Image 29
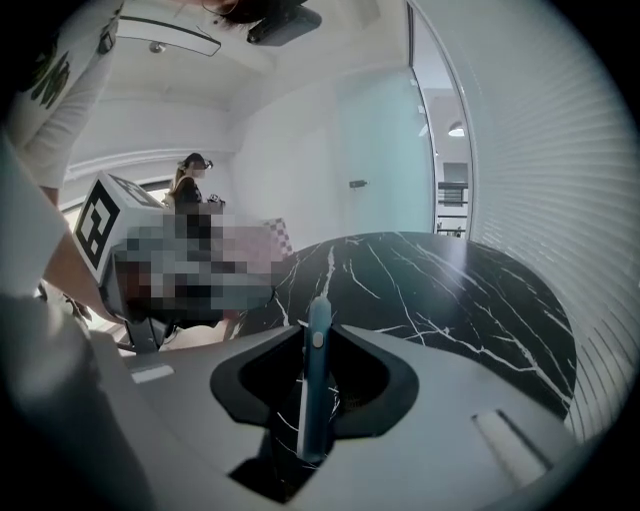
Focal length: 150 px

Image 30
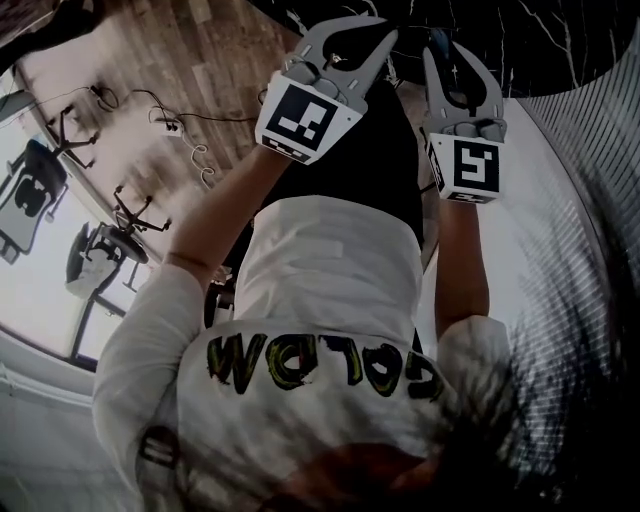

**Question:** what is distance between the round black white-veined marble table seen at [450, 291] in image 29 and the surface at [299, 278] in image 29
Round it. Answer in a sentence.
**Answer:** The straight-line distance between the round black white-veined marble table seen at [450, 291] in image 29 and the surface at [299, 278] in image 29 is 36 cm.

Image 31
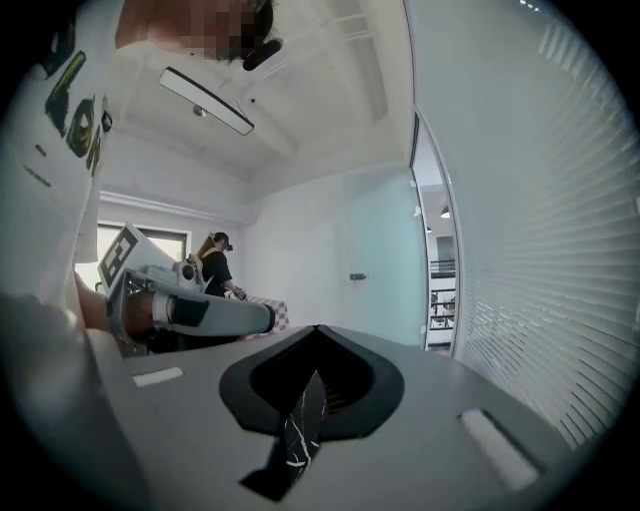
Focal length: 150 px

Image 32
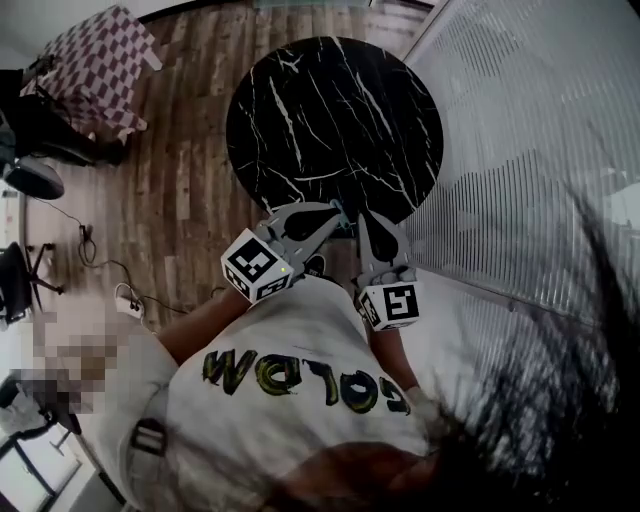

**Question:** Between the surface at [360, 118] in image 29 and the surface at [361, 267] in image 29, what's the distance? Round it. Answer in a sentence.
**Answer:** As the crow flies, the surface at [360, 118] in image 29 to the surface at [361, 267] in image 29 is 178 cm.

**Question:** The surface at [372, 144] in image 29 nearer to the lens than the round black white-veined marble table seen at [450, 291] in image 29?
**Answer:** No.

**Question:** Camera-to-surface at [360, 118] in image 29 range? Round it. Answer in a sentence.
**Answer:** The surface at [360, 118] in image 29 has a depth from the camera of 130 cm.

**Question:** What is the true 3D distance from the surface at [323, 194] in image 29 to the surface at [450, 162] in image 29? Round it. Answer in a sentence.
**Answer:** The Euclidean distance from the surface at [323, 194] in image 29 to the surface at [450, 162] in image 29 measures 413 cm.

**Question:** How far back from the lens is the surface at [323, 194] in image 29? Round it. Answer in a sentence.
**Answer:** The estimated depth of the surface at [323, 194] in image 29 from the camera is 183 cm.

